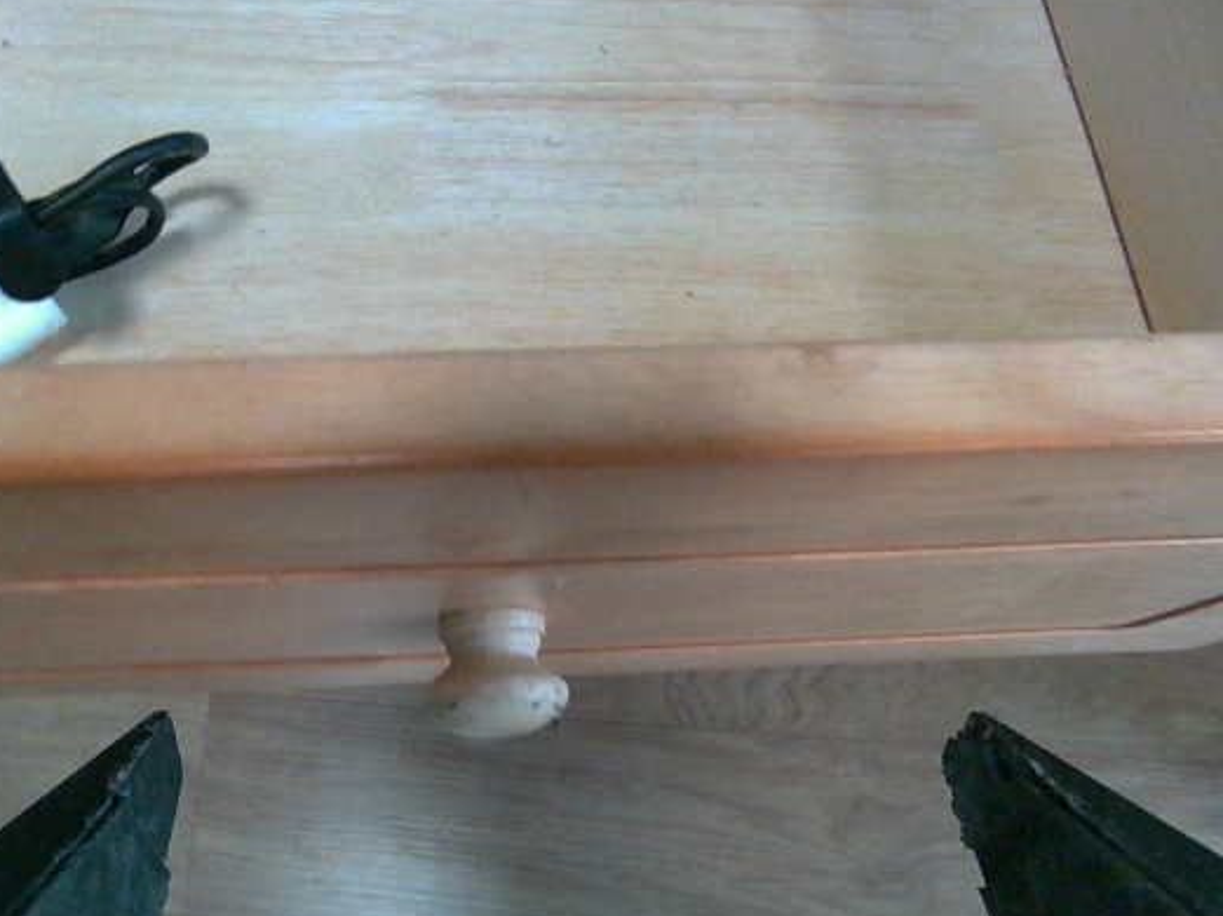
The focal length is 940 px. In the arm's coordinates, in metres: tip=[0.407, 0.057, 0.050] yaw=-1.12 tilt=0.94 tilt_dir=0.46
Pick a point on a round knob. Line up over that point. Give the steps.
Round knob: pixel (501, 668)
Spot straight below the gripper: (490, 890)
Offset right in the image ≈ -0.004 m
Offset up in the image ≈ 0.021 m
Image right, in the arm's axes = (cos(yaw), sin(yaw)) = (cos(-1.12), sin(-1.12)) = (0.436, -0.900)
Image up, in the arm's axes = (-sin(yaw), cos(yaw)) = (0.900, 0.436)
Move = offset right × image right + offset up × image up = -0.004 × (0.436, -0.900) + 0.021 × (0.900, 0.436) = (0.017, 0.013) m
Target = tip + move = (0.407, 0.057) + (0.017, 0.013) = (0.424, 0.070) m
Distance to move = √(0.017² + 0.013²) = 0.021 m
Lined up before the move (within 0.02 m)? 0.021 ≥ 0.02, so no
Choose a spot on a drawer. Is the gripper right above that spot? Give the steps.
Drawer: pixel (473, 541)
Spot straight below the gripper: (490, 890)
Offset right in the image ≈ -0.008 m
Offset up in the image ≈ 0.029 m
Image right, in the arm's axes = (cos(yaw), sin(yaw)) = (cos(-1.12), sin(-1.12)) = (0.436, -0.900)
Image up, in the arm's axes = (-sin(yaw), cos(yaw)) = (0.900, 0.436)
Move = offset right × image right + offset up × image up = -0.008 × (0.436, -0.900) + 0.029 × (0.900, 0.436) = (0.023, 0.020) m
Target = tip + move = (0.407, 0.057) + (0.023, 0.020) = (0.430, 0.077) m
Distance to move = √(0.023² + 0.020²) = 0.030 m
Lined up (within 0.02 m)? 0.030 ≥ 0.02, so no
